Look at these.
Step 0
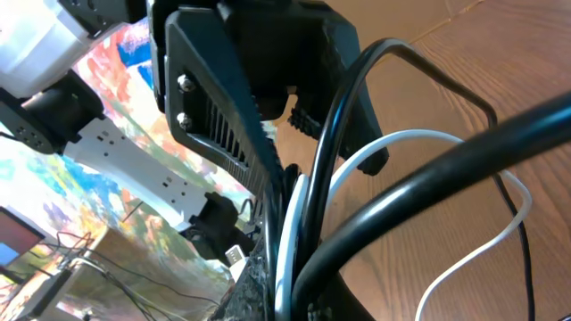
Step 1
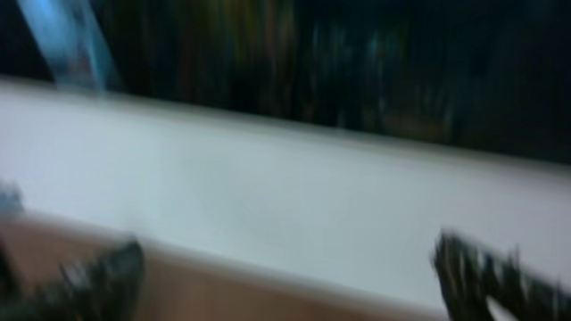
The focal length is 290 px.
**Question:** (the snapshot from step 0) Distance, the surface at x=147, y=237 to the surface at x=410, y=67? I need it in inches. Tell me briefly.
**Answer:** roughly 56.3 inches

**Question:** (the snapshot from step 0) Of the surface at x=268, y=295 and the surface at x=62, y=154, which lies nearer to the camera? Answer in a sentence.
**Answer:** The surface at x=268, y=295 is in front.

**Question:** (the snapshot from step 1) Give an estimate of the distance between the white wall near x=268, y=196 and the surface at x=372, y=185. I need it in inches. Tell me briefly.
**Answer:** Roughly 9.1 inches in a straight line.

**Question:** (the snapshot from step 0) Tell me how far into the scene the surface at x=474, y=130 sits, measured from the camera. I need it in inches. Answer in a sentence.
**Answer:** The camera is 17.5 inches from the surface at x=474, y=130.

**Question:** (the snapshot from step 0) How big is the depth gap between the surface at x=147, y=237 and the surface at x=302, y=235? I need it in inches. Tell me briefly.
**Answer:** Just about 55.6 inches.

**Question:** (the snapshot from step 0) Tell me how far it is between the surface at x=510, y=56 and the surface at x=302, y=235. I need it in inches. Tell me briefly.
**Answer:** Close to 24.5 inches.

